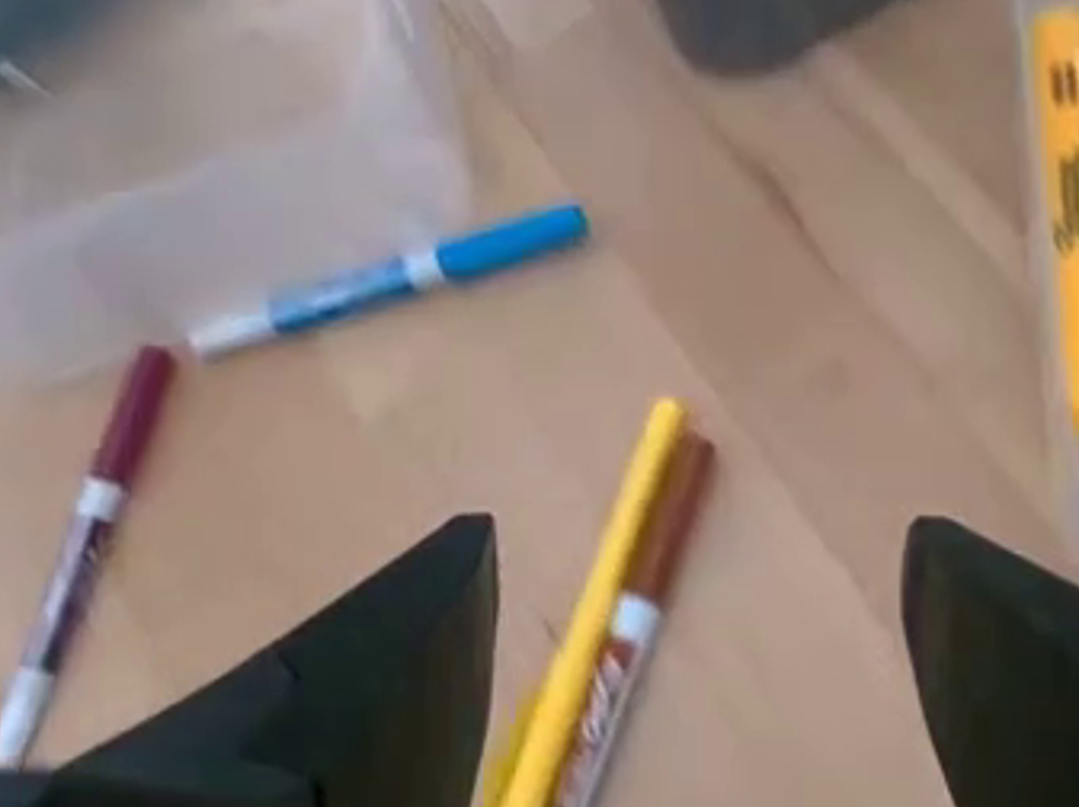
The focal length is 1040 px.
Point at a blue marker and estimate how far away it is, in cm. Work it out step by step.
Pixel: (501, 248)
Edge pixels: (194, 345), (584, 221)
Apparent span = √((584 − 194)² + (345 − 221)²) = 409 px
Actual span ≈ 13.6 cm
Distance = focal length × actual span ÷ apparent span = 1040 × 13.6 ÷ 409 = 34.6 cm
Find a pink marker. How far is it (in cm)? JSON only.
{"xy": [139, 405], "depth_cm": 33.6}
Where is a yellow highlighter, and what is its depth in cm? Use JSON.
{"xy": [1064, 40], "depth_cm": 28.0}
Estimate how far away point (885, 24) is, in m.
0.322
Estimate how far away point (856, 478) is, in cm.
27.9
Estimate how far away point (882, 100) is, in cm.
31.3
